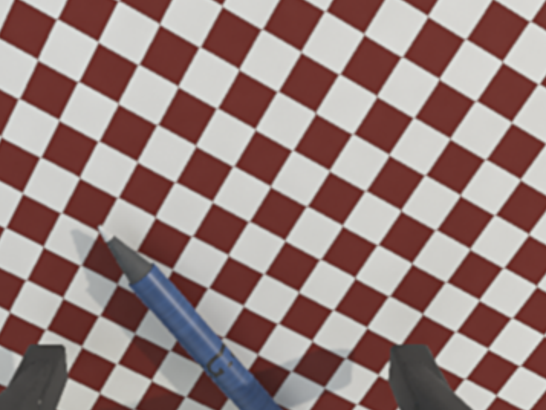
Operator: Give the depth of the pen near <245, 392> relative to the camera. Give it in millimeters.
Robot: 159 millimeters.
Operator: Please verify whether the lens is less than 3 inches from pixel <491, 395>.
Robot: No.
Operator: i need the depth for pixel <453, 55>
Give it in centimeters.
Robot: 14.6 centimeters.
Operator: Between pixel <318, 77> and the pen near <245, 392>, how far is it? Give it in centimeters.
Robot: 6.8 centimeters.
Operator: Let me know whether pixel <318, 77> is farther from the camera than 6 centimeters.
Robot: Yes.
